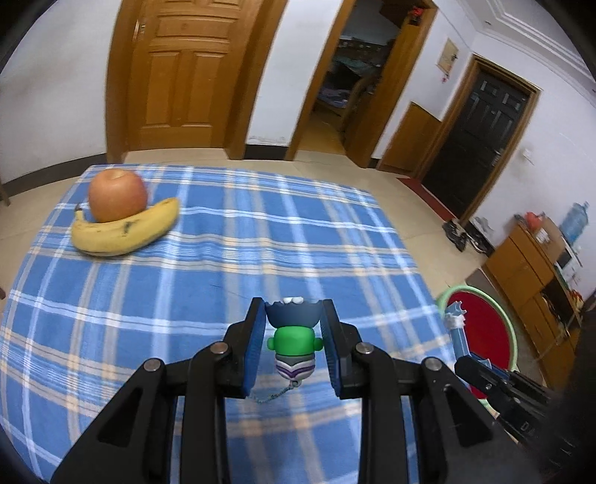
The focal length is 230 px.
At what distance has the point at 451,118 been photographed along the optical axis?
197.3cm

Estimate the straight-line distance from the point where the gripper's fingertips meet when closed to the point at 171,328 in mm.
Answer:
113

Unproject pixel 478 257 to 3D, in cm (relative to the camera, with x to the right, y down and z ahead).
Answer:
(184.3, 11.7, 175.7)

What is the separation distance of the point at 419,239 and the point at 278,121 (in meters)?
1.353

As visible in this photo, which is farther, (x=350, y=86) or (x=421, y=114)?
(x=350, y=86)

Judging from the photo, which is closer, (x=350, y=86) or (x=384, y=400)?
(x=384, y=400)

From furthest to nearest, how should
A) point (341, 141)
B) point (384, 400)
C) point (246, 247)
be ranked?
point (341, 141), point (246, 247), point (384, 400)

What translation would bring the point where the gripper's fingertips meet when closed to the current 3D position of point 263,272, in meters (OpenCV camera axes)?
(-0.032, -0.008, 0.101)

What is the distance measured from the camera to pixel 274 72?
3.781 ft

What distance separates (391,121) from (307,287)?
228.8 centimetres

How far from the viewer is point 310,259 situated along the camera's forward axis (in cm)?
26.5

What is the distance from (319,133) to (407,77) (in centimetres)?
138.8

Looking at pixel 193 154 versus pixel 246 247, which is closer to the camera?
pixel 246 247

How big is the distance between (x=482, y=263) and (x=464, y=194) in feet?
2.950

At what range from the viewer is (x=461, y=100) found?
1783mm

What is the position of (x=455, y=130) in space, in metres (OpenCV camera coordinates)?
(1.989, -1.440, 2.060)

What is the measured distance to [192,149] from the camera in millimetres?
1486

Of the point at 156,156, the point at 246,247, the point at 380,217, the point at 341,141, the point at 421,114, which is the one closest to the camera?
the point at 246,247

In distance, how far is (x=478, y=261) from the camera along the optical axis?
169.3 centimetres

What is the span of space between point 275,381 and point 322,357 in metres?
0.048

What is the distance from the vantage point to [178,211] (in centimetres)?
23.4

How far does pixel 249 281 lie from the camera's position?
0.219 m

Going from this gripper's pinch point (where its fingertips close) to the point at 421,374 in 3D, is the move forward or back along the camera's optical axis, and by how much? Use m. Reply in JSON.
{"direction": "back", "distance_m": 0.067}

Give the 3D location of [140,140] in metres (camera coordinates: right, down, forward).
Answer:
(-1.126, -0.767, 1.248)

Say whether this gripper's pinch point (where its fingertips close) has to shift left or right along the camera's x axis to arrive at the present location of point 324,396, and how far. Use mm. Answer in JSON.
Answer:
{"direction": "right", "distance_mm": 24}

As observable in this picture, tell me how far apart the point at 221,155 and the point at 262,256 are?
5.054 feet

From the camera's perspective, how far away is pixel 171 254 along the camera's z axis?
21.1cm
